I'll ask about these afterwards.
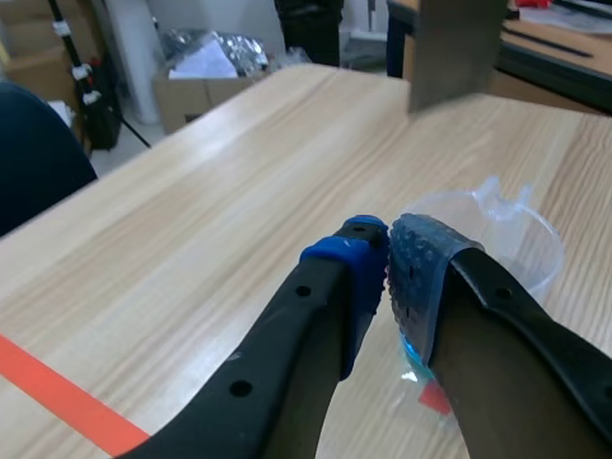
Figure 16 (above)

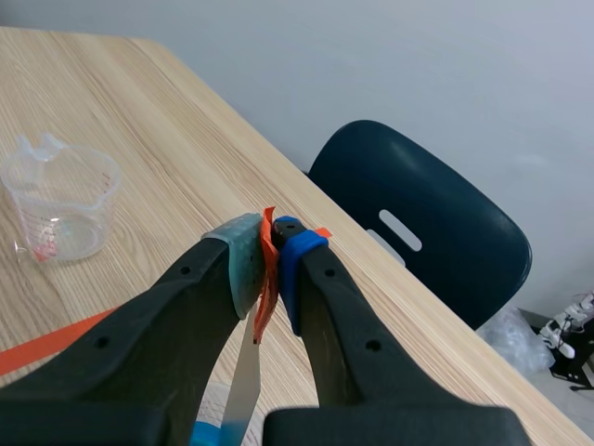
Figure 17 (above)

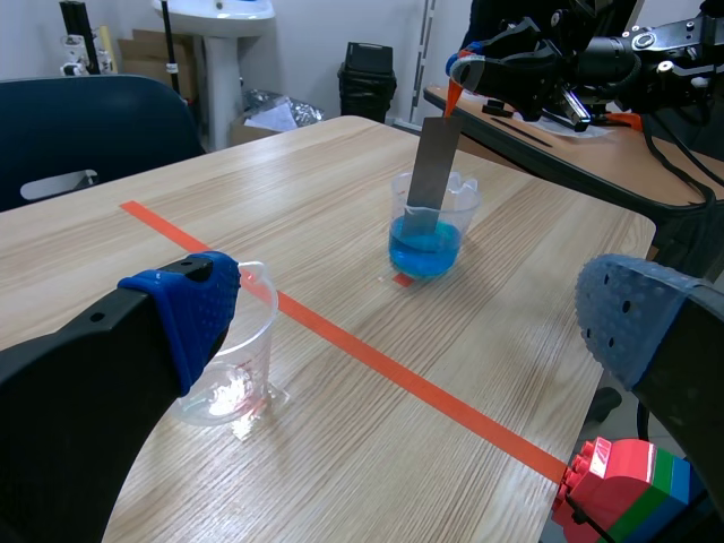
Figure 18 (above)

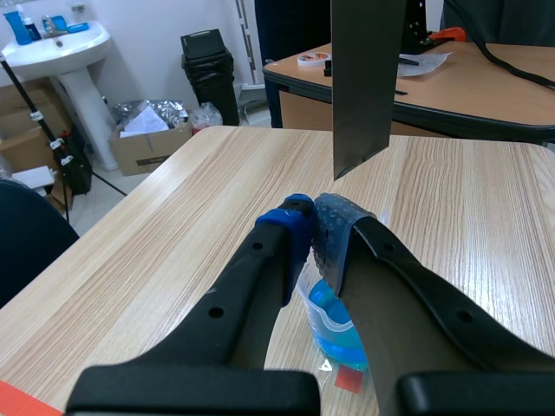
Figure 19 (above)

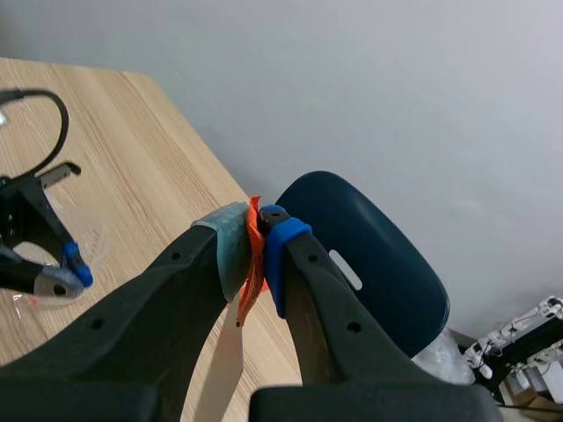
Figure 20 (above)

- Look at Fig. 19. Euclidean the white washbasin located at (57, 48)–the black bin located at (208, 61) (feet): 2.7
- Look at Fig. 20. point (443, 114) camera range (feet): 3.5
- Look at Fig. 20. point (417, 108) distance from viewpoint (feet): 3.4
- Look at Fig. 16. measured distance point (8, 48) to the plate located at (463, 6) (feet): 7.9
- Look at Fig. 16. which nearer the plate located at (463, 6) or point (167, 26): plate located at (463, 6)
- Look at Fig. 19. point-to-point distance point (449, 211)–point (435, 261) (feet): 0.3
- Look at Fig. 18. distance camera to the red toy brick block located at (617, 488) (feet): 0.9
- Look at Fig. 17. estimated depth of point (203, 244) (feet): 0.3
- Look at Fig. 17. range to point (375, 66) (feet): 3.3
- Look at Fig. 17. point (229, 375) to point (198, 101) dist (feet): 1.7
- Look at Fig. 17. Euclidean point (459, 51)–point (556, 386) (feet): 4.5
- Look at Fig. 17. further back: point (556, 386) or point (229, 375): point (556, 386)
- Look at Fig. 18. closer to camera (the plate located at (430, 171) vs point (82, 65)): plate located at (430, 171)
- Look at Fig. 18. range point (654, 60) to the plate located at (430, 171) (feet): 0.7
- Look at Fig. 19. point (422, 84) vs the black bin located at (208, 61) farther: black bin located at (208, 61)
